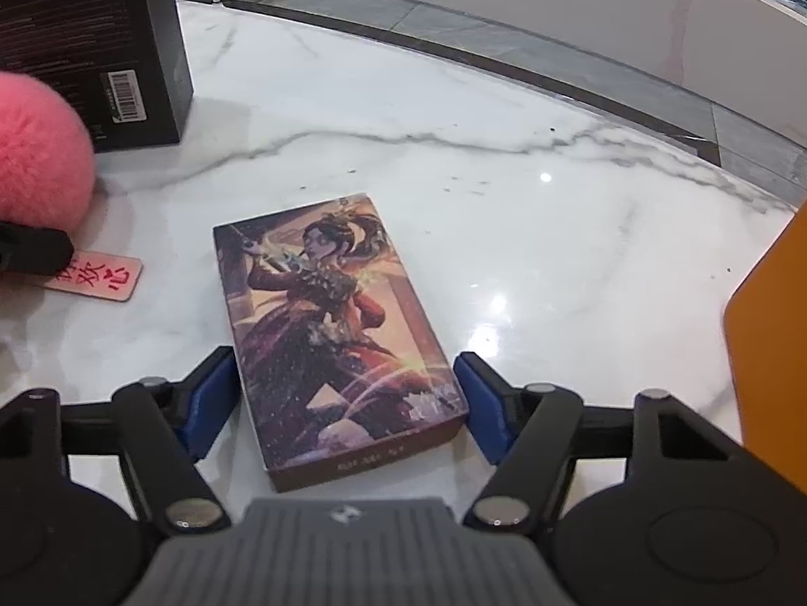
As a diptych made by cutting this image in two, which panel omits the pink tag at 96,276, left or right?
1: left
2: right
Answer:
2
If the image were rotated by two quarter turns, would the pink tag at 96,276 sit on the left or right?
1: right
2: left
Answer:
1
